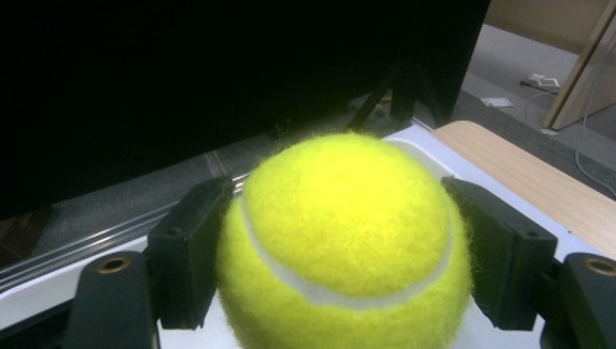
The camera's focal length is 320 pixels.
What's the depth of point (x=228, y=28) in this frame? 97.2 cm
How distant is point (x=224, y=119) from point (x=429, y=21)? 85.7 cm
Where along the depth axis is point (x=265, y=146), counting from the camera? 144.2 cm
